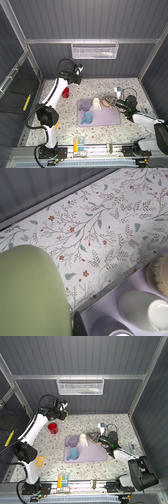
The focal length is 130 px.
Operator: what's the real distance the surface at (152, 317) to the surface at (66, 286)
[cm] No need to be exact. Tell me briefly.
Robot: About 20 centimeters.
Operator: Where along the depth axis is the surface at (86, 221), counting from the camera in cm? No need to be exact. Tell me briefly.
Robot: Somewhere near 41 centimeters.
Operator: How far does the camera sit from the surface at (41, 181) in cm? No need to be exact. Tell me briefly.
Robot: Approximately 36 centimeters.
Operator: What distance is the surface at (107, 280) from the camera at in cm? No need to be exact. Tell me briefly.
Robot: Maybe 37 centimeters.
